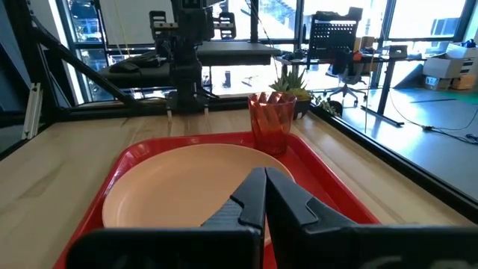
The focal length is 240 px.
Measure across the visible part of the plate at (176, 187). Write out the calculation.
Real size ≈ 25.7 cm
Edge pixels: (102, 215), (274, 158)
Size in the image = √((274 - 102)² + (215 - 158)²) = 181 px
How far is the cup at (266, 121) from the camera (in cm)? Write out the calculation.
Real size ≈ 7.8 cm
Edge pixels: (251, 118), (290, 126)
Size in the image = √((290 - 251)² + (126 - 118)²) = 40 px
Depth = focal length · real size / size in the image = 240 · 7.8 / 40 = 46.8 cm
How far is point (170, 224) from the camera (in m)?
0.31
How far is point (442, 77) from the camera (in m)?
4.08
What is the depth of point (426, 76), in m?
4.32
